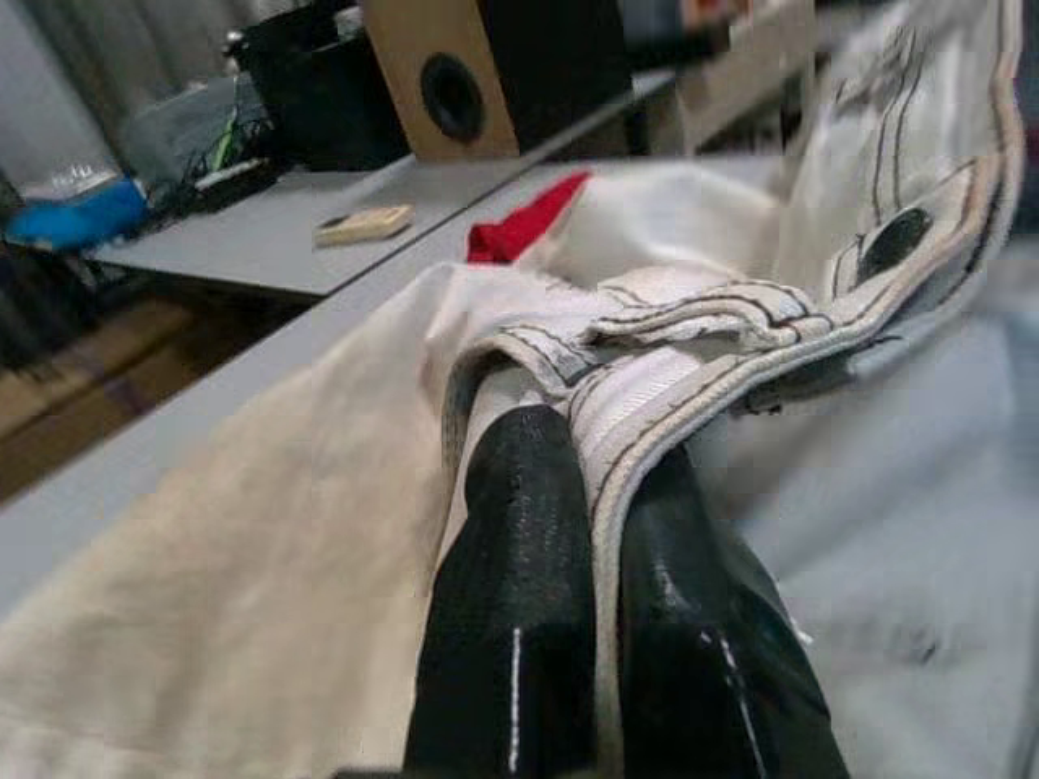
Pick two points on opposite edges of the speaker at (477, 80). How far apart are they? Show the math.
Real size: about 32.2 cm
Edge pixels: (387, 80), (629, 80)
Apparent size = 629 - 387 = 242 px
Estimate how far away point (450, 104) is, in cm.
82.2
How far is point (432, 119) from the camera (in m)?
0.853
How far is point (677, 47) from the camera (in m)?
0.928
